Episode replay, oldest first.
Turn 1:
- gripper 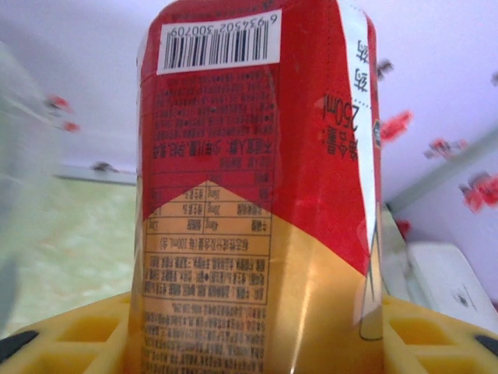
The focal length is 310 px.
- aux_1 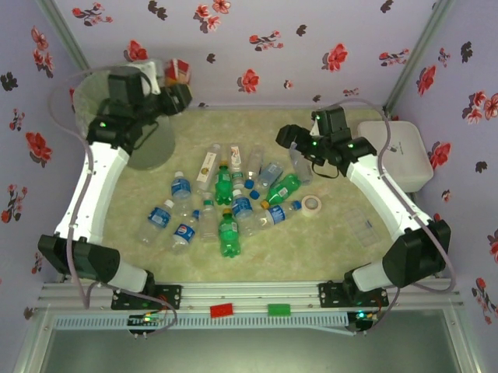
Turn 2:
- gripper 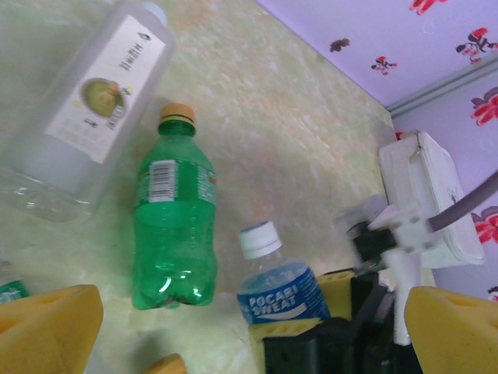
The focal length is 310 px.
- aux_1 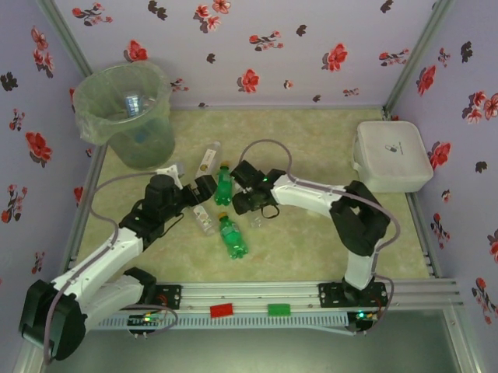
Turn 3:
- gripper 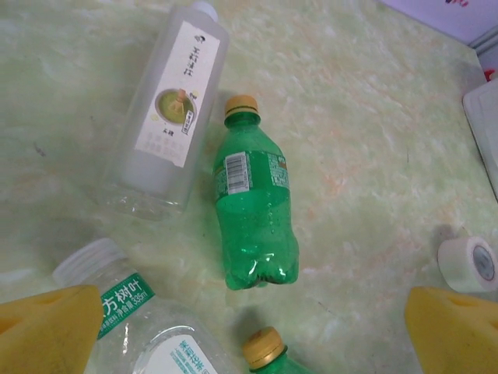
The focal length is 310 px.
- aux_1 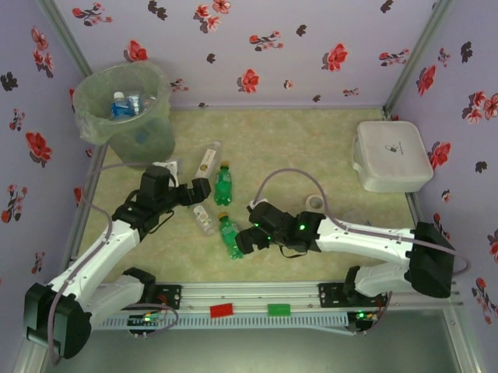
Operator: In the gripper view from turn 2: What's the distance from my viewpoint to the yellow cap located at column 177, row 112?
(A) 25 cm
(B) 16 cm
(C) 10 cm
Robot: (A) 25 cm
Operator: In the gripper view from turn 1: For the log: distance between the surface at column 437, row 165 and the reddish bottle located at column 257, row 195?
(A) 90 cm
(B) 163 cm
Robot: (A) 90 cm
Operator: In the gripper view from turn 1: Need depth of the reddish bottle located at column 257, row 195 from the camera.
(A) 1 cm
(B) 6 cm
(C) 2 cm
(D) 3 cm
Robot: (B) 6 cm
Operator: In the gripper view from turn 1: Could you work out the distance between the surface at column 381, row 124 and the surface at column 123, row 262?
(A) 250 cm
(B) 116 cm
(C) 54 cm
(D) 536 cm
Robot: (C) 54 cm
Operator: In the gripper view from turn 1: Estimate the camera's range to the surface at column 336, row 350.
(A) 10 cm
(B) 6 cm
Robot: (B) 6 cm
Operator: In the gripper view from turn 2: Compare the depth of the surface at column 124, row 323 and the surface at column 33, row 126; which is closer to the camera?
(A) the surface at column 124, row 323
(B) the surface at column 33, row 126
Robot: (B) the surface at column 33, row 126
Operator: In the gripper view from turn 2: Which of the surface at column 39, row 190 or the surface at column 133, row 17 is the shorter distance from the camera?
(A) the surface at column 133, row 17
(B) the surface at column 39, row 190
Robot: (B) the surface at column 39, row 190
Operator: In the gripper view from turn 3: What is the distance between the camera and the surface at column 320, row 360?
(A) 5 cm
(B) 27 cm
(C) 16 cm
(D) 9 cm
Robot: (B) 27 cm
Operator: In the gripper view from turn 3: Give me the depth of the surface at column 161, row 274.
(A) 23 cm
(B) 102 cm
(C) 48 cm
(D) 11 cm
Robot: (A) 23 cm
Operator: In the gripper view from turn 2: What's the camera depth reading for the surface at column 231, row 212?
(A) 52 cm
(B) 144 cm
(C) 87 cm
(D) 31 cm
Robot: (D) 31 cm
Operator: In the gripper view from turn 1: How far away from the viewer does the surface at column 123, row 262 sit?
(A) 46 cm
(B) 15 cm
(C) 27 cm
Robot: (A) 46 cm
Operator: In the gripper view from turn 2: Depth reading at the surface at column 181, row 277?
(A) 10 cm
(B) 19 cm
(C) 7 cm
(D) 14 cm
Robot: (B) 19 cm
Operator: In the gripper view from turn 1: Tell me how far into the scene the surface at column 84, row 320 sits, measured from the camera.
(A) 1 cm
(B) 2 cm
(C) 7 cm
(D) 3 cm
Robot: (C) 7 cm
